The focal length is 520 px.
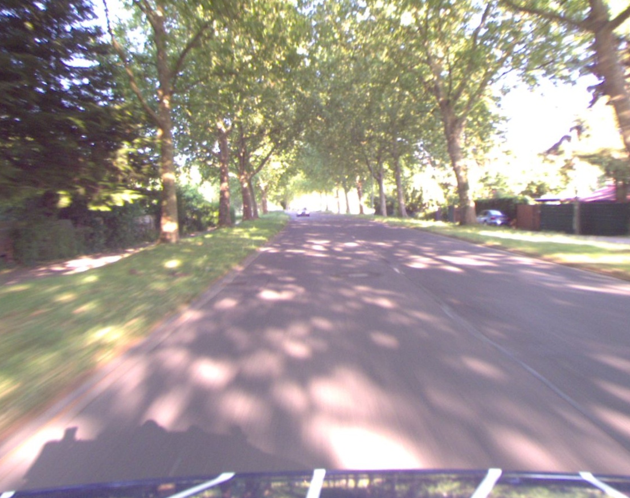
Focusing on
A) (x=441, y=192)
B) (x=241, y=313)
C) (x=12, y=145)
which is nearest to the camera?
(x=241, y=313)

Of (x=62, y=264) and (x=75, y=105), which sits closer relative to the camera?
(x=75, y=105)

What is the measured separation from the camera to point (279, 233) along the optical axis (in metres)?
29.9

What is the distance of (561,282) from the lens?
33.2 ft

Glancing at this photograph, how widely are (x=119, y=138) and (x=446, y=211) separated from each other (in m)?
40.2

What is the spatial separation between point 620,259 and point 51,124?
17.9 m

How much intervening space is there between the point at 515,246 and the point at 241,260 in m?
8.58

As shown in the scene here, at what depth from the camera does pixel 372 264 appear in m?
14.1

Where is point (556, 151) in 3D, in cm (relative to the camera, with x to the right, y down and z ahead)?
(1335, -544, 2823)

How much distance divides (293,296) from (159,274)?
13.1 feet

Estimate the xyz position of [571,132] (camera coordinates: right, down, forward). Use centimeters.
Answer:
(1376, -629, 2737)

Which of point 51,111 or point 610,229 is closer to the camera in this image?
point 51,111

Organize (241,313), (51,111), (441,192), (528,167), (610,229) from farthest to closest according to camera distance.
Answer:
(441,192) > (528,167) > (610,229) > (51,111) > (241,313)

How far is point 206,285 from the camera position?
10567 millimetres

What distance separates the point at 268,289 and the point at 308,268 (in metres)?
3.15

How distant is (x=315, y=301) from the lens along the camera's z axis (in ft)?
29.9

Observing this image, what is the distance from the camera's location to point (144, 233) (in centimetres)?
3358

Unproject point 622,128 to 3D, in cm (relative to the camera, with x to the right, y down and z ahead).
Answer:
(715, -283, 1183)

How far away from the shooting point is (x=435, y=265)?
13.4 meters

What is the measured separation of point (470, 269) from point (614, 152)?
13294mm

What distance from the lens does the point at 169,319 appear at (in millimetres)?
7621

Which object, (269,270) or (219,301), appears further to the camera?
(269,270)

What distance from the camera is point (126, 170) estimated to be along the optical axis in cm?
1858
